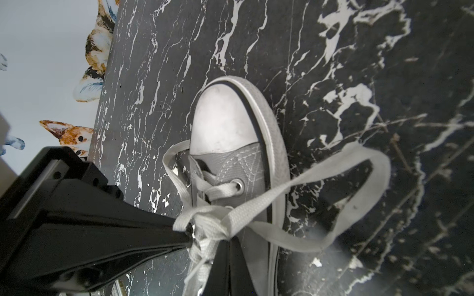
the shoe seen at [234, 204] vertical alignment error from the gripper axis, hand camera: up by 0.013 meters
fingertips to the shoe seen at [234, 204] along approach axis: 0.017 meters
